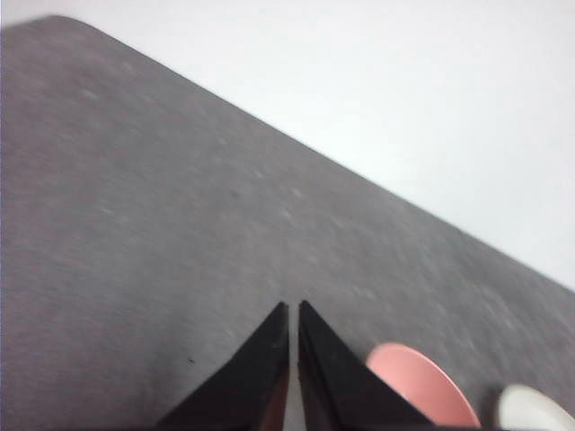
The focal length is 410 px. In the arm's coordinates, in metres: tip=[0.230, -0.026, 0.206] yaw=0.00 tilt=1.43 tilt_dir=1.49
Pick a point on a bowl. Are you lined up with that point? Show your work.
Bowl: pixel (418, 387)
Where the gripper would land if it went straight down: below the picture
Offset right in the picture ≈ 0.215 m
Offset up in the picture ≈ 0.156 m
Picture right, in the arm's axes = (cos(yaw), sin(yaw)) = (cos(0.00), sin(0.00)) = (1.000, 0.000)
Picture up, in the arm's axes = (-sin(yaw), cos(yaw)) = (0.000, 1.000)
Move = offset right · picture right + offset up · picture up = 0.215 · (1.000, 0.000) + 0.156 · (0.000, 1.000) = (0.215, 0.156) m
Goal = tip + move = (0.230, -0.026) + (0.215, 0.156) = (0.445, 0.130) m
Distance to move = √(0.215² + 0.156²) = 0.266 m
Lined up (within 0.02 m)? 0.266 ≥ 0.02, so no
